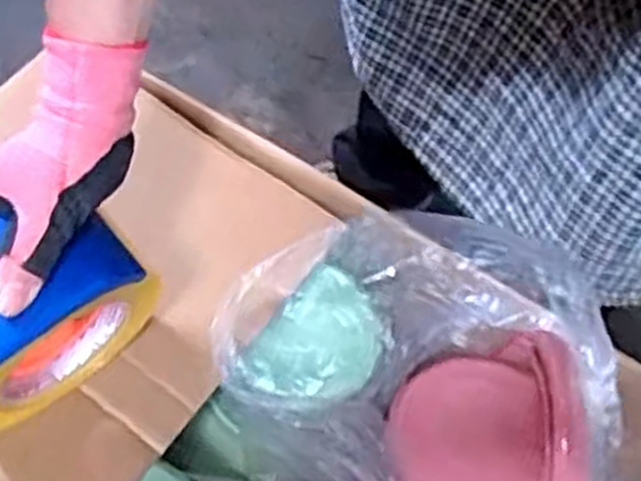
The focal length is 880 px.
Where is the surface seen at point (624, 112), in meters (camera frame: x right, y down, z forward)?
(0.176, -0.076, 0.561)

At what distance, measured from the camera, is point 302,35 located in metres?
1.187

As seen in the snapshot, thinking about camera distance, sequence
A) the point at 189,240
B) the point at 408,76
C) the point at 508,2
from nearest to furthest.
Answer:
the point at 189,240, the point at 508,2, the point at 408,76

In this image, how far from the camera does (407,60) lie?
2.386 feet

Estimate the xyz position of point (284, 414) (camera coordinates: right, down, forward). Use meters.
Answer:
(-0.021, 0.099, 0.502)

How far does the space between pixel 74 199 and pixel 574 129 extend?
1.154 feet

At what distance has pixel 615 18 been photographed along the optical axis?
0.564 m

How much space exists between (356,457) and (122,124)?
24.9 cm

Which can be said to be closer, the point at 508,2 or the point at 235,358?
the point at 235,358

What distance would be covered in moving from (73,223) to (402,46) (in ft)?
1.315

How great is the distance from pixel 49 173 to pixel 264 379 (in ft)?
0.628

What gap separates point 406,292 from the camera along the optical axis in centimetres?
55.3

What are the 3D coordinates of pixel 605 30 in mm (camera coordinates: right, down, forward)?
(170, -128, 574)

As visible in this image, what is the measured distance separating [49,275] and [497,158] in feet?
1.344

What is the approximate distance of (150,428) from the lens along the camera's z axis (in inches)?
19.35

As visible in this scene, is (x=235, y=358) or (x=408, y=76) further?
(x=408, y=76)

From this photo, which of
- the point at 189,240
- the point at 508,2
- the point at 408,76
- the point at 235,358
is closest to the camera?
the point at 235,358

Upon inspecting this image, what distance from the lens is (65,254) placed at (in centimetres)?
39.4

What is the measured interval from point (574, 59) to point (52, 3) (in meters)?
0.360

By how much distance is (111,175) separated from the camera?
0.414 m

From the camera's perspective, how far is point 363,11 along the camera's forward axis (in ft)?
2.359

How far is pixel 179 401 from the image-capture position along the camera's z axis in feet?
1.643
